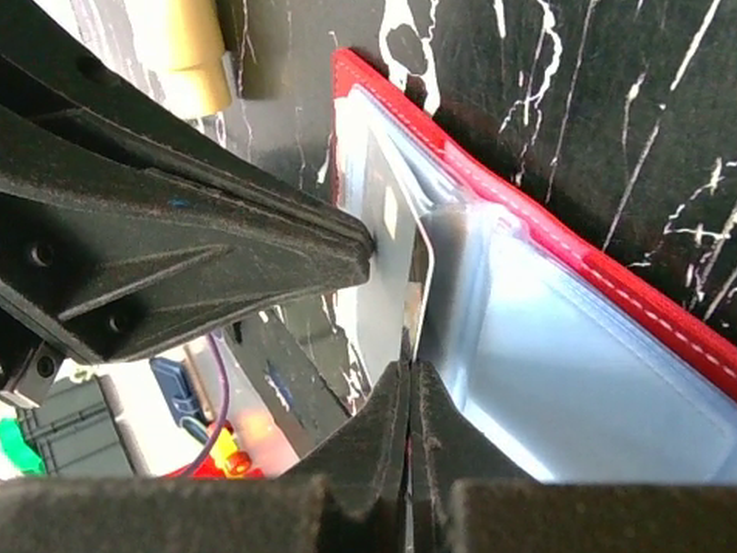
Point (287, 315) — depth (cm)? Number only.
32.5
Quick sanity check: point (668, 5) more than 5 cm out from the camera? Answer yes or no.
yes
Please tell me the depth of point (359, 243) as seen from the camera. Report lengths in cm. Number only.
16.0
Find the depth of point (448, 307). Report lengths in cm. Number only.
13.7
